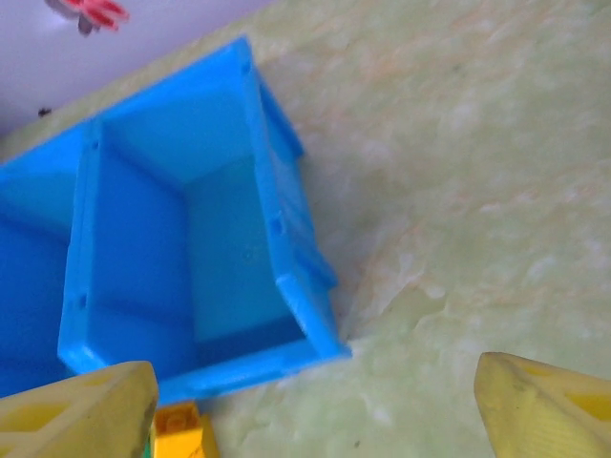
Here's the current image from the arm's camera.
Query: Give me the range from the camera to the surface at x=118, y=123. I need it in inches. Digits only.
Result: 12.5
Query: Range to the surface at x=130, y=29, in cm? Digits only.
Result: 50.0
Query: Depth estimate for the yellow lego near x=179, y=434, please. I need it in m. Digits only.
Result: 0.253
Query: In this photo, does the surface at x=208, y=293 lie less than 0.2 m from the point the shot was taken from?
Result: no
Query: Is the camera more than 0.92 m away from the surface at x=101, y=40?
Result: no
